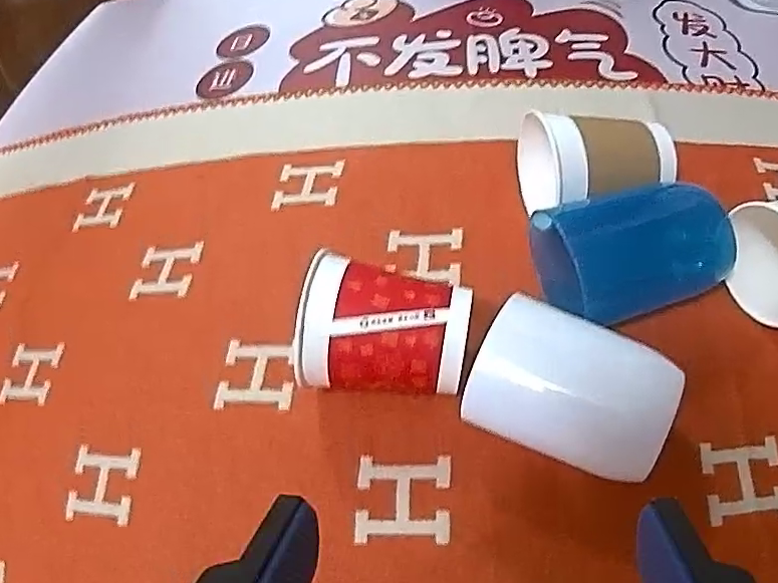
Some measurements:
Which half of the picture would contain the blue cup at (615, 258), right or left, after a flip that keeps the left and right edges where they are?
right

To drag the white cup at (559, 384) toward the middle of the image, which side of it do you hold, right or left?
left

